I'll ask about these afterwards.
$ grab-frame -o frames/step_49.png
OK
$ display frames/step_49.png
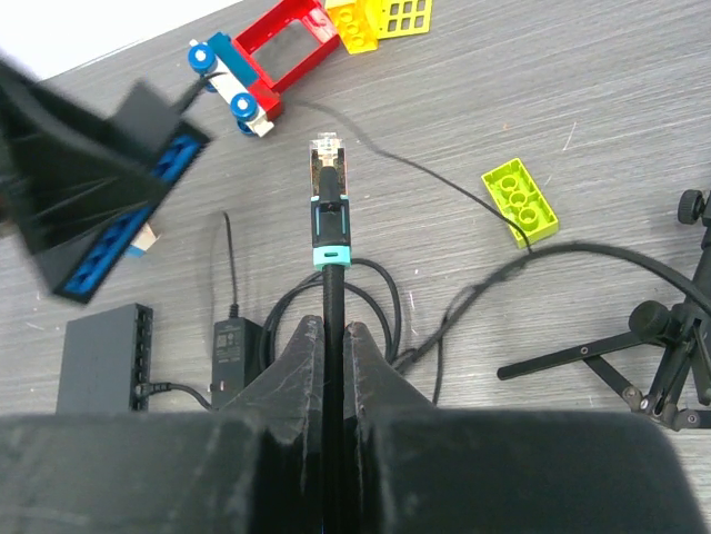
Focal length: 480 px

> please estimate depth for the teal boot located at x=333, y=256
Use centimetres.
about 13.8 centimetres
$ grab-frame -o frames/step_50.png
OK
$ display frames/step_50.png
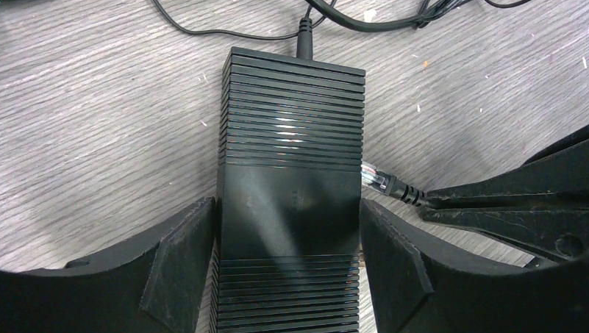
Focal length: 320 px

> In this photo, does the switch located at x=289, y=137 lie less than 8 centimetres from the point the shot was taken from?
no
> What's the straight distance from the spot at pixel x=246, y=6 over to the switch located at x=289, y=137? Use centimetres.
about 8.1 centimetres
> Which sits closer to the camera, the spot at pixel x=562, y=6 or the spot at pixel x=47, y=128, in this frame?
the spot at pixel x=47, y=128
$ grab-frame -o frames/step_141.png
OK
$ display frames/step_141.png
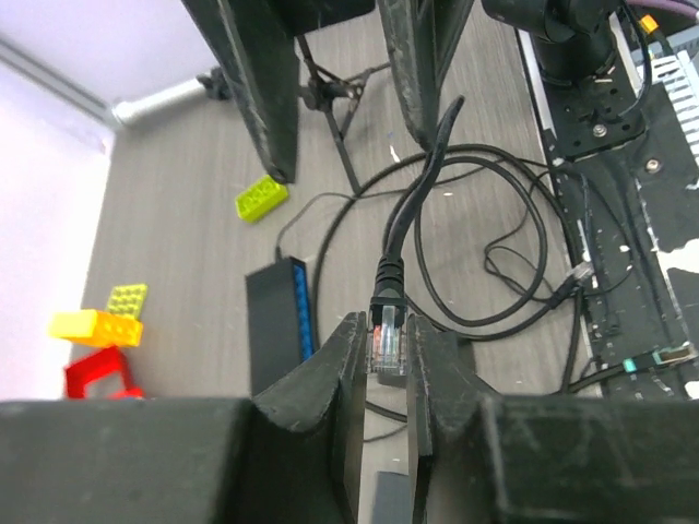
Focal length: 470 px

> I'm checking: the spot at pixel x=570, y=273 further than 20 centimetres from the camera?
yes
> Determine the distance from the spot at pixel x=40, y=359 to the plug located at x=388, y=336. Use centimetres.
about 75.7 centimetres
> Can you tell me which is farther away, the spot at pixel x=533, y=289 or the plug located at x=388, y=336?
the spot at pixel x=533, y=289
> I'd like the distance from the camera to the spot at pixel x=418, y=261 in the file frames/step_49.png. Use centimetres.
about 40.8 centimetres
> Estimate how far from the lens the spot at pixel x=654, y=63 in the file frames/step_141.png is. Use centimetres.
about 38.8 centimetres
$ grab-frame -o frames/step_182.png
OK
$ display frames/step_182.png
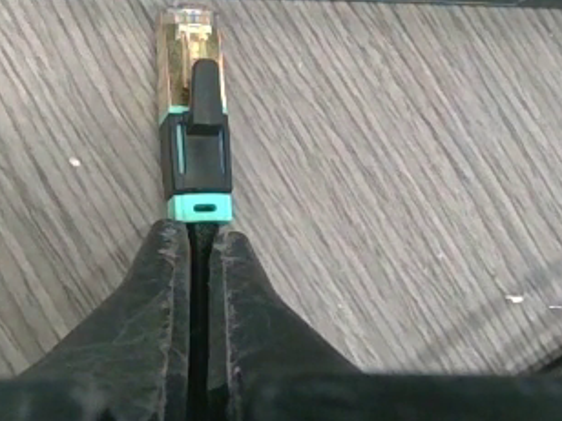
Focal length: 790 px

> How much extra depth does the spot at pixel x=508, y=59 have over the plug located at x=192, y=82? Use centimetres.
about 4.8 centimetres
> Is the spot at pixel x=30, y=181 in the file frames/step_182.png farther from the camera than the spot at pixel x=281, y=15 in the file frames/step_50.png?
no
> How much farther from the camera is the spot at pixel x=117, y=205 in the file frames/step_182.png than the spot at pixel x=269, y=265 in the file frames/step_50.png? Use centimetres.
2.0 centimetres
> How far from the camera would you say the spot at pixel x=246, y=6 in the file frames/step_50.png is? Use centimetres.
about 16.6 centimetres
